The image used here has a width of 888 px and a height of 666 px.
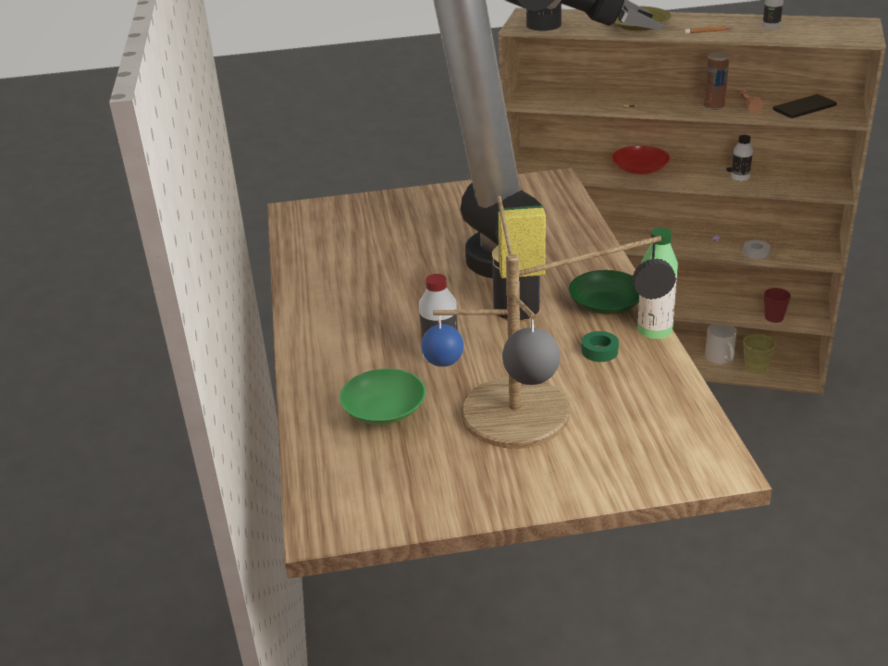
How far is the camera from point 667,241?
155.1 centimetres

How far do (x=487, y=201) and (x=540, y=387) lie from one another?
376 millimetres

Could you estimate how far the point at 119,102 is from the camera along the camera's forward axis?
93.6 centimetres

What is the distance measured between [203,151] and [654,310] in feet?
2.29

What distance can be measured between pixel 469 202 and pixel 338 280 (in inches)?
10.28

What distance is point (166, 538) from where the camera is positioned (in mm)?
2644

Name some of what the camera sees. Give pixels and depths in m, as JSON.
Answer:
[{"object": "bowl", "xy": [382, 396], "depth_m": 1.537}]

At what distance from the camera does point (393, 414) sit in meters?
1.50

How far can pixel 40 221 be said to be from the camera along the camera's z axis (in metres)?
4.14

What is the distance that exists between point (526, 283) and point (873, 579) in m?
1.30

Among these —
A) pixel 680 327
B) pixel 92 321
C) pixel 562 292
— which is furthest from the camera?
pixel 92 321

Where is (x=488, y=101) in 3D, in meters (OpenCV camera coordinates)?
(0.069, -0.355, 1.633)

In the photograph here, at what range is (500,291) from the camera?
166.5 cm

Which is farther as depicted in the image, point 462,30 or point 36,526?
point 36,526

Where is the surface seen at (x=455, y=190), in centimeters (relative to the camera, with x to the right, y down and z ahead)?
(2.3, -28.0, 209.2)

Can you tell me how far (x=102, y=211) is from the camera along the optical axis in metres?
4.19

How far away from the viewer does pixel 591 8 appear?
1.74m

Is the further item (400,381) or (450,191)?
(450,191)
